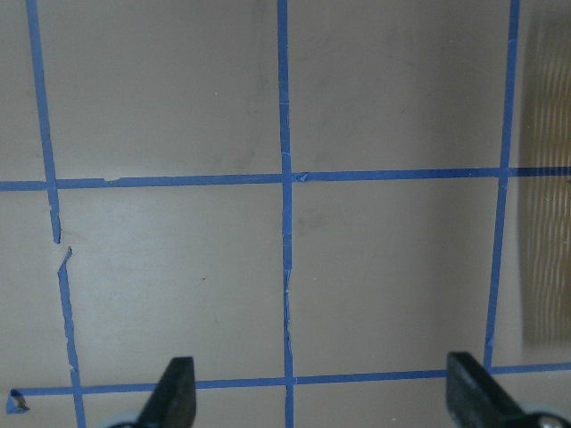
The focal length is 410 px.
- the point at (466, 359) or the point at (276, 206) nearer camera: point at (466, 359)
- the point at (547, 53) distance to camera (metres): 0.43
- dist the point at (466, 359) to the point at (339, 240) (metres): 0.32
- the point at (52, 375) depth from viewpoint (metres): 0.47
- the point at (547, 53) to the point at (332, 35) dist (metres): 0.23
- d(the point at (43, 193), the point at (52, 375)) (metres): 0.21
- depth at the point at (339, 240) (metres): 0.46
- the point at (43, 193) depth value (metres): 0.43
